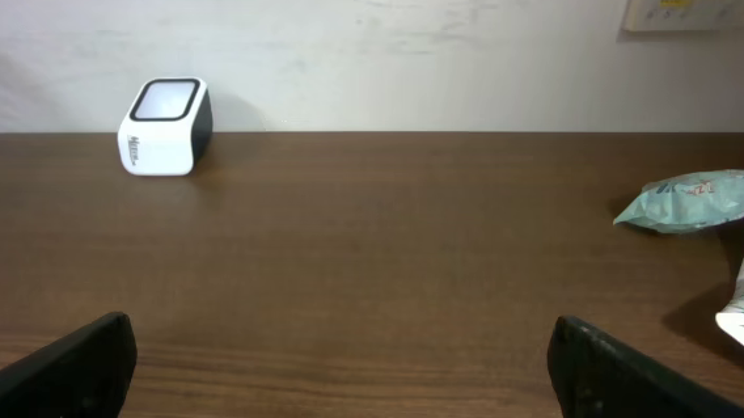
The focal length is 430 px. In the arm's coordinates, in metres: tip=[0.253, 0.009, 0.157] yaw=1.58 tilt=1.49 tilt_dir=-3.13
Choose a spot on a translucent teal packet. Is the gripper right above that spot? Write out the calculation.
Translucent teal packet: pixel (690, 202)
Going straight down, the gripper lands: below the picture
Offset right in the picture ≈ 0.311 m
Offset up in the picture ≈ 0.259 m
Picture right, in the arm's axes = (cos(yaw), sin(yaw)) = (cos(1.58), sin(1.58)) = (-0.009, 1.000)
Picture up, in the arm's axes = (-sin(yaw), cos(yaw)) = (-1.000, -0.009)
Move = offset right × picture right + offset up × picture up = 0.311 × (-0.009, 1.000) + 0.259 × (-1.000, -0.009) = (-0.262, 0.309) m
Goal = tip + move = (0.253, 0.009) + (-0.262, 0.309) = (-0.009, 0.318) m
Length of the move = √((-0.262)² + 0.309²) = 0.405 m
Lined up (within 0.02 m)? 0.405 ≥ 0.02, so no
